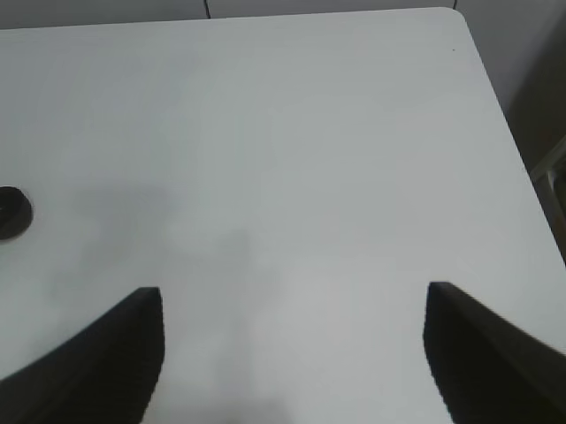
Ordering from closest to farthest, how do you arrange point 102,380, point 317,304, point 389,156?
point 102,380, point 317,304, point 389,156

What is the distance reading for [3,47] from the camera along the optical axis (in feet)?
1.79

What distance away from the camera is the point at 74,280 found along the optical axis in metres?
0.37

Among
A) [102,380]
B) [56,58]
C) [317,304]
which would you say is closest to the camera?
[102,380]

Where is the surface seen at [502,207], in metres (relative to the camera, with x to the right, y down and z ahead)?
(0.197, 0.009, 0.400)

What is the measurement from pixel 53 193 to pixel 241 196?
179 millimetres

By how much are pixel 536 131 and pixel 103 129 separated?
72.6 cm

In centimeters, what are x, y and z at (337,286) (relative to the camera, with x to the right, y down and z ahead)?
(4.5, 7.5, 36.8)

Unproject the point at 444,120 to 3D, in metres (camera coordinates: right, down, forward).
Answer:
(0.165, -0.078, 0.454)

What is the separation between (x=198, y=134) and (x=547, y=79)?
580 mm

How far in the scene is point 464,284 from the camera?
0.36m

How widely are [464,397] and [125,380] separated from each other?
5.5cm

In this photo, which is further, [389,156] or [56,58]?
[56,58]

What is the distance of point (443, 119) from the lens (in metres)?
0.45

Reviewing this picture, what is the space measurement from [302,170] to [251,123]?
8.1cm

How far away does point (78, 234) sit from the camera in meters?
0.40

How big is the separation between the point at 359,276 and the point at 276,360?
0.319 ft

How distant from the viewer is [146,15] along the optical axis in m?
0.59

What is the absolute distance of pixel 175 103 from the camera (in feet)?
1.59

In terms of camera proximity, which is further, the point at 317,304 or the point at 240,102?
the point at 240,102

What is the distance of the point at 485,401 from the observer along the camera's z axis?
66mm

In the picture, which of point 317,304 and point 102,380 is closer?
point 102,380

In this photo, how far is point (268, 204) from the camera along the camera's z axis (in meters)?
0.41
